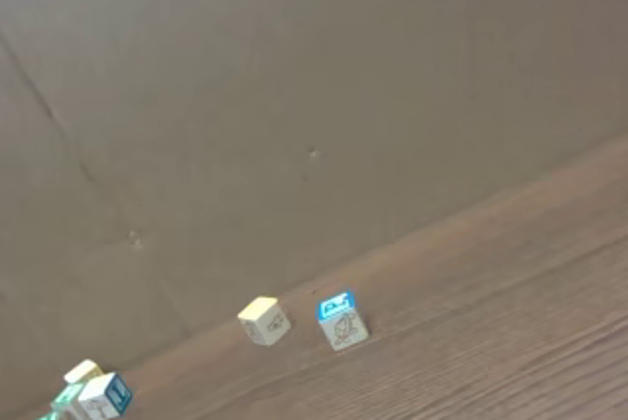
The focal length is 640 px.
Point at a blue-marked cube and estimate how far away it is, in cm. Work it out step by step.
Position in the image: (341, 322)
Edge pixels: (331, 299), (352, 346)
Size in the image = sqrt((352 - 331)^2 + (346 - 299)^2) = 51 px
Real size: about 4.0 cm
Distance = focal length * real size / size in the image = 640 * 4.0 / 51 = 50.2 cm
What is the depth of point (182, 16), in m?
0.543
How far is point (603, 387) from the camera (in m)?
0.342
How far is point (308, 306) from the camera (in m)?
0.593
